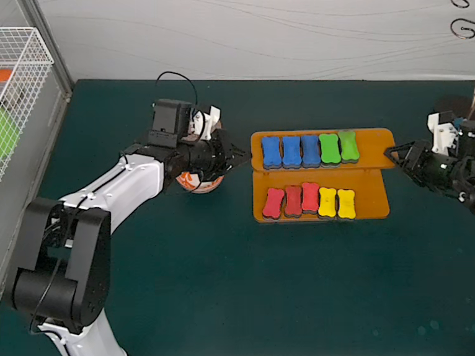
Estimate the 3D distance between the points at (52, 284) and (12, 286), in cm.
4.7
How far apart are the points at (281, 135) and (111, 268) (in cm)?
46.4
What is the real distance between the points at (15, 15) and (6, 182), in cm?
52.4
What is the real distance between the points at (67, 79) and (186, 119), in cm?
61.8
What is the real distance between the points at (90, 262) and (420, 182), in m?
0.596
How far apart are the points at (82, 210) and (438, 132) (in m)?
0.644
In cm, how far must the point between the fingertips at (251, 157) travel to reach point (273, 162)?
5.3
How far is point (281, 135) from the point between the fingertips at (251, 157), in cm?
7.5
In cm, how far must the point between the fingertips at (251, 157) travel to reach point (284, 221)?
17.0
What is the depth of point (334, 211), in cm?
96.3
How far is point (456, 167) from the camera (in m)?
0.782
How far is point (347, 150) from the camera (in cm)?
90.2
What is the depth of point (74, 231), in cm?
52.7
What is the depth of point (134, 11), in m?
1.085
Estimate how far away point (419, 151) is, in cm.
81.9
